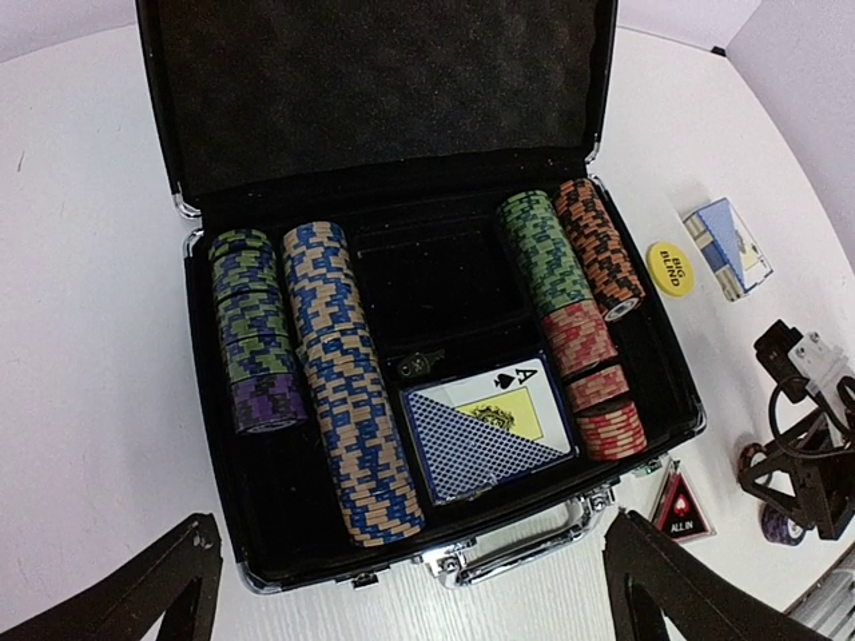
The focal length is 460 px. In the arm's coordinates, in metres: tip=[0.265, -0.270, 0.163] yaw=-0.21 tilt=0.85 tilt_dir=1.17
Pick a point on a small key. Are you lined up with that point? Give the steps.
Small key: at (414, 366)
Where the gripper would land, going straight down: (362, 517)
Error right in the picture ≈ 0.032 m
Error up in the picture ≈ 0.088 m
Picture right, in the arm's axes = (cos(yaw), sin(yaw)) = (cos(-0.21), sin(-0.21)) = (0.978, -0.208)
Picture up, in the arm's axes = (-sin(yaw), cos(yaw)) = (0.208, 0.978)
Move = error right × picture right + error up × picture up = 0.032 × (0.978, -0.208) + 0.088 × (0.208, 0.978) = (0.050, 0.079) m
Target = tip + move = (0.265, -0.270) + (0.050, 0.079) = (0.315, -0.191) m
Length of the move = √(0.050² + 0.079²) = 0.093 m
Lined up (within 0.02 m)? 0.093 ≥ 0.02, so no
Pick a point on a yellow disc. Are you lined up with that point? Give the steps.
Yellow disc: at (669, 266)
Where the gripper would land, going straight down: (362, 517)
Error right in the picture ≈ 0.251 m
Error up in the picture ≈ 0.182 m
Picture right, in the arm's axes = (cos(yaw), sin(yaw)) = (cos(-0.21), sin(-0.21)) = (0.978, -0.208)
Picture up, in the arm's axes = (-sin(yaw), cos(yaw)) = (0.208, 0.978)
Move = error right × picture right + error up × picture up = 0.251 × (0.978, -0.208) + 0.182 × (0.208, 0.978) = (0.283, 0.126) m
Target = tip + move = (0.265, -0.270) + (0.283, 0.126) = (0.548, -0.144) m
Length of the move = √(0.283² + 0.126²) = 0.310 m
Lined up (within 0.02 m)? 0.310 ≥ 0.02, so no
